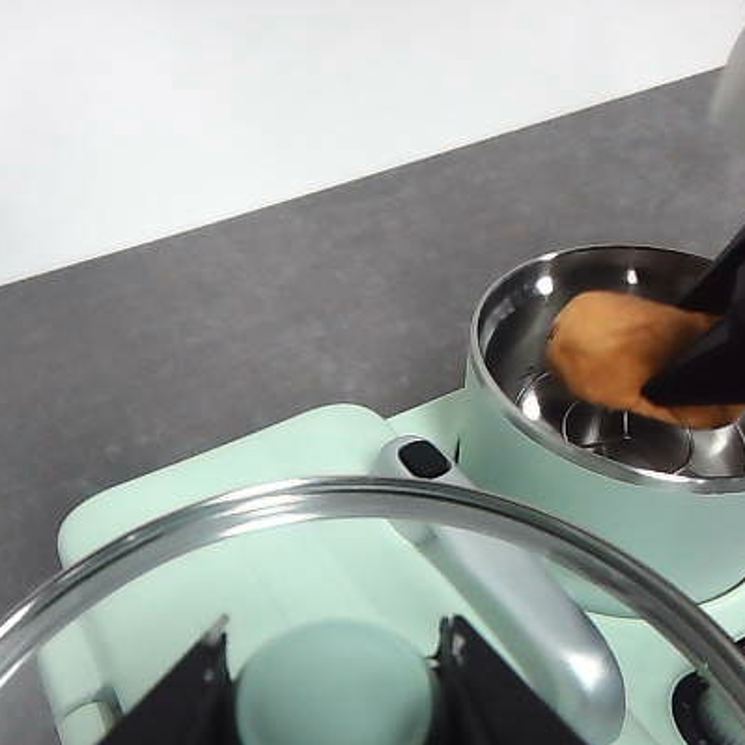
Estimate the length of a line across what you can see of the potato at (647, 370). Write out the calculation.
Actual size ≈ 4.8 cm
Opposite edges: (637, 413), (664, 304)
Size in pixels = √((664 − 637)² + (413 − 304)²) = 112 px
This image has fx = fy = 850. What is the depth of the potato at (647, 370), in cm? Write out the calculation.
Distance from the camera = focal length × actual size ÷ size in pixels = 850 × 4.8 ÷ 112 = 36.4 cm
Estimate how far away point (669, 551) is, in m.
0.346
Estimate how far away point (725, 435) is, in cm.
39.6
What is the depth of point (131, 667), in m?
0.327
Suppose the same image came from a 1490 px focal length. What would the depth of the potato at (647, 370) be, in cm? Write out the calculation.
Distance from the camera = focal length × actual size ÷ size in pixels = 1490 × 4.8 ÷ 112 = 63.9 cm
